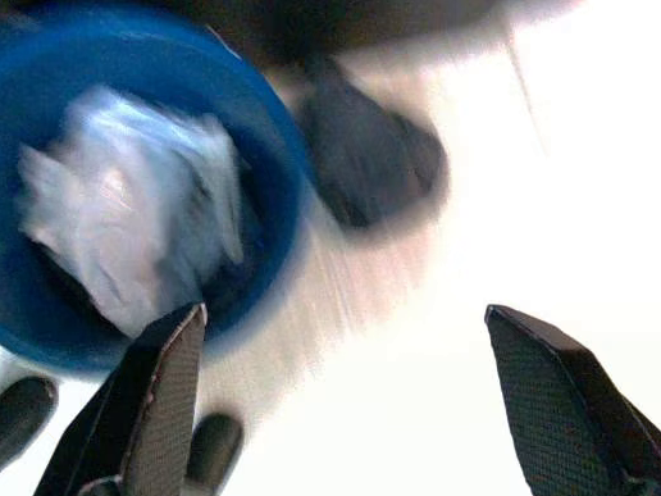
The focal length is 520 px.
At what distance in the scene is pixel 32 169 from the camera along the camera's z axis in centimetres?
47.9

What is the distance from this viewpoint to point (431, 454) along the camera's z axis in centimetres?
66.6

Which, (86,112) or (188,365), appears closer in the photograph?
(188,365)

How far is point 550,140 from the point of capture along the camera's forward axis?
2.599ft

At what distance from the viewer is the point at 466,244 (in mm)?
730

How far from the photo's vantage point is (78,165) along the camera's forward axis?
49.0 centimetres

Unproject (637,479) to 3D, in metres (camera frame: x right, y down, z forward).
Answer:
(0.040, 0.030, 0.069)

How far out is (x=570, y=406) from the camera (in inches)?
3.24

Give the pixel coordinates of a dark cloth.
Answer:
(369, 158)

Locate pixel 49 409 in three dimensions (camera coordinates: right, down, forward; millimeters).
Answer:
(-329, 189, 589)

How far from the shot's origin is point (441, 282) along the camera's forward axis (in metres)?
0.711

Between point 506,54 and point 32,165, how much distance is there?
0.673 m

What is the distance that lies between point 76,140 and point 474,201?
0.517 metres

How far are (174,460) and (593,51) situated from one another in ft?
3.070

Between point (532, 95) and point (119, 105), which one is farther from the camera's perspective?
point (532, 95)

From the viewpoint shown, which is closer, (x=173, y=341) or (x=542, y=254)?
(x=173, y=341)

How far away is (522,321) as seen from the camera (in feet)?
0.347

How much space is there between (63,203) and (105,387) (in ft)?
1.528
